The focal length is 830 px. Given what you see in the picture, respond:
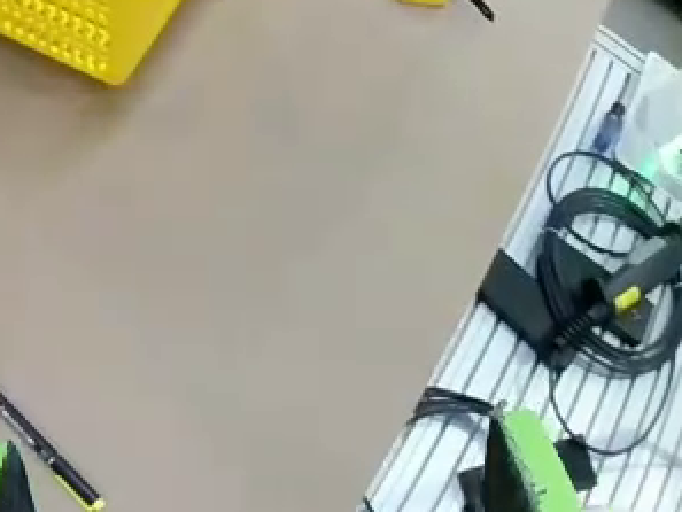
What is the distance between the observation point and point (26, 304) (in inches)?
23.38

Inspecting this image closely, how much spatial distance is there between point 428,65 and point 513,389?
34.7 centimetres

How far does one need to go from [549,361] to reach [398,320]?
0.278 meters

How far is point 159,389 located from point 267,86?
30.2 centimetres

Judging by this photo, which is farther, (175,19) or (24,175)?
(175,19)

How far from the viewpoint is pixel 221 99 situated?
0.727 metres

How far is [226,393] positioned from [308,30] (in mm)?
373

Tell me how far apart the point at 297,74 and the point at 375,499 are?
0.406 m

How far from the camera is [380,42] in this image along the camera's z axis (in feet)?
2.672

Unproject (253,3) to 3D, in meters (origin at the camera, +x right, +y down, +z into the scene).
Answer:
(-0.082, -0.247, 0.786)

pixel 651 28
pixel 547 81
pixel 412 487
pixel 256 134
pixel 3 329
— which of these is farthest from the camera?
pixel 651 28

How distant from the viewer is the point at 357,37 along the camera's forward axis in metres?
0.808

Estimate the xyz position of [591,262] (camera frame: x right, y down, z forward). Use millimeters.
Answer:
(295, 11, 951)

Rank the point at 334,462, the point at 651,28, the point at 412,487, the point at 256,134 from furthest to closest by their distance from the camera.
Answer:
the point at 651,28
the point at 412,487
the point at 256,134
the point at 334,462

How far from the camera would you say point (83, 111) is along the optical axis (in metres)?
0.676

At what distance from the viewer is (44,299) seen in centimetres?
60.0

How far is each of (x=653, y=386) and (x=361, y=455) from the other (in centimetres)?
45.6

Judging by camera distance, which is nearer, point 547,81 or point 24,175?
point 24,175

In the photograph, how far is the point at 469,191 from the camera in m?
0.768

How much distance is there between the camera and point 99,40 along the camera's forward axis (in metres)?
0.610

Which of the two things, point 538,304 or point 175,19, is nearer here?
point 175,19

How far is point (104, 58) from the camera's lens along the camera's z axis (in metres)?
0.634

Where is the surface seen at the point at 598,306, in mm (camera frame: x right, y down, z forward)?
(285, 58, 892)
